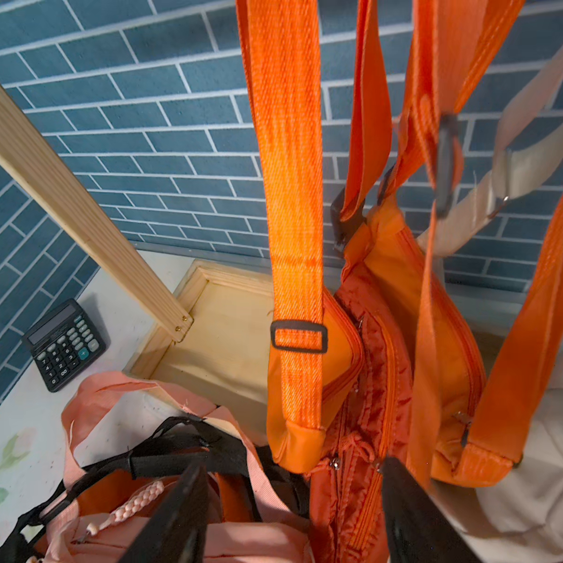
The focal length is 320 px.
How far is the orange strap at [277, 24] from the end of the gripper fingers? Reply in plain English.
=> roughly 13.6 centimeters
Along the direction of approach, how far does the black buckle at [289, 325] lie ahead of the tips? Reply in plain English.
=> Roughly 8.6 centimeters ahead of the tips.
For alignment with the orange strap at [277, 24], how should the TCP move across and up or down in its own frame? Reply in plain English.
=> Move the gripper 0.4 centimeters to the left and 11.6 centimeters up.
